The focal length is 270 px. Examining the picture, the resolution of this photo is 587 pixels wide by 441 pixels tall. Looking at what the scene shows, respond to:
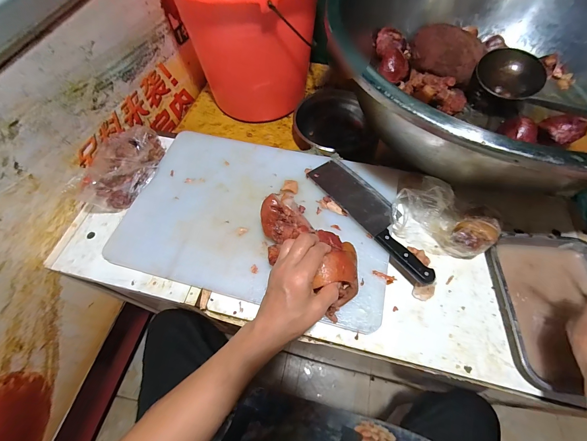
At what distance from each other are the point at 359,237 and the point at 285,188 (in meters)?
0.173

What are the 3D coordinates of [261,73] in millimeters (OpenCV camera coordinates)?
(-83, -377, 707)

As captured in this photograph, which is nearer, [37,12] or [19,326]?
[37,12]

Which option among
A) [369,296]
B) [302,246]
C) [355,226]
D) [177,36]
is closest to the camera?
[302,246]

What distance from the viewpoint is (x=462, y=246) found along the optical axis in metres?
0.460

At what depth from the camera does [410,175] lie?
55.9 centimetres

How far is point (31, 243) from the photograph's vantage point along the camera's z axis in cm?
50.0

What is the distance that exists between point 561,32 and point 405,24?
15.35 inches

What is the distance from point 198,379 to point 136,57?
2.406 ft

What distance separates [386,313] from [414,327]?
4.7 centimetres

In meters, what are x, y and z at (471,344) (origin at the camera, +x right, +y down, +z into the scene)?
(0.273, 0.190, 0.421)

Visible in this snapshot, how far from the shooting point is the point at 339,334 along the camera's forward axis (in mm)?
431

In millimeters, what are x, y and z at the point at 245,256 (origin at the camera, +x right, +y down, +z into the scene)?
(-83, 62, 479)

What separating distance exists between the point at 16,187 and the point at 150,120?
361 mm

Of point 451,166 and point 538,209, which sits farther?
point 538,209

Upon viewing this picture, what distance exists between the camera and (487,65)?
1.929ft

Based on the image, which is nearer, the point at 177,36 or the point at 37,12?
the point at 37,12

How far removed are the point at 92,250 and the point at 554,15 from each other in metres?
1.152

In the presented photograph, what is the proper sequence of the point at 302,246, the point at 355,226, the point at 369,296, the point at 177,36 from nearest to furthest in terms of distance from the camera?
the point at 302,246 < the point at 369,296 < the point at 355,226 < the point at 177,36

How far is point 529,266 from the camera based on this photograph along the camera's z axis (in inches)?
18.80

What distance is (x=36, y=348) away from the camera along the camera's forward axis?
1.781 ft

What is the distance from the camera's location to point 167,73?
31.11 inches

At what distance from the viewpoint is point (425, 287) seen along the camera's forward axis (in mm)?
448
